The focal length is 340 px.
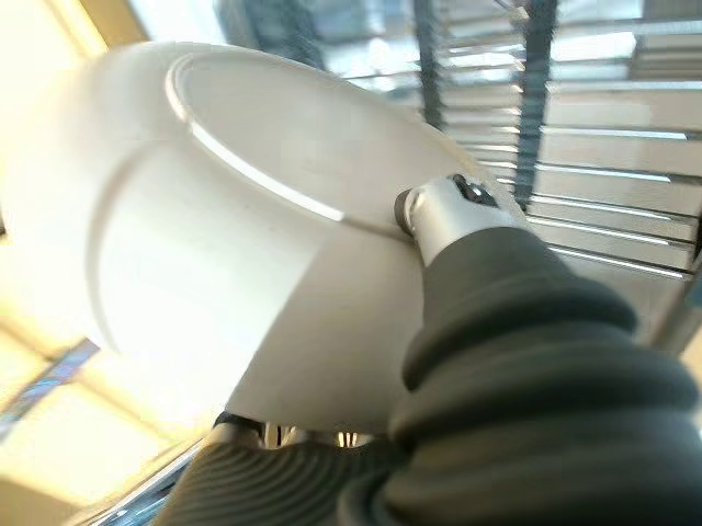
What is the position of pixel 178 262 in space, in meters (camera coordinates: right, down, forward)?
(-0.039, -0.001, 0.078)

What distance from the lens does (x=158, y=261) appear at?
7.8 cm

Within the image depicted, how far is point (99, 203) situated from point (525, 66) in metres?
0.303

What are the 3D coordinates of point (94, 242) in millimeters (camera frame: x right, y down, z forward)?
(-60, -6, 80)

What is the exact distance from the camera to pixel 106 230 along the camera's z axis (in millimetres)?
79

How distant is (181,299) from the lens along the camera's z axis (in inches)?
3.09

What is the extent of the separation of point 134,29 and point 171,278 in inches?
14.98

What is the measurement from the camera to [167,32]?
330mm

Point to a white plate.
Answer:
(221, 219)

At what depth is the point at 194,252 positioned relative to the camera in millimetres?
78

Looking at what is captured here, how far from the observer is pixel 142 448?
0.474 metres

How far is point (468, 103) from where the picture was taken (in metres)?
0.306

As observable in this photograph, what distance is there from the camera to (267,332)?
0.078 meters
